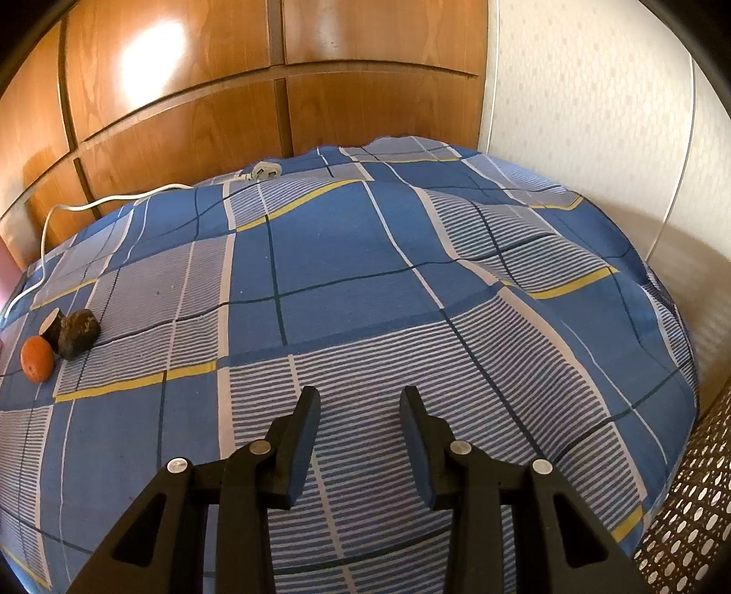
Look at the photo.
**Question:** Of the surface at (549,293) and the surface at (328,167), which has the smaller depth?
**Answer:** surface at (549,293)

**Question:** What's the depth of the surface at (478,352) in this frame? [millimeters] Leave out the unit.
**Answer:** 146

**Question:** Camera distance of the surface at (146,219)? [millimeters] Leave out the unit.
**Answer:** 279

**Question:** More than 100 mm between the camera and the surface at (484,473)?
**Answer:** No.

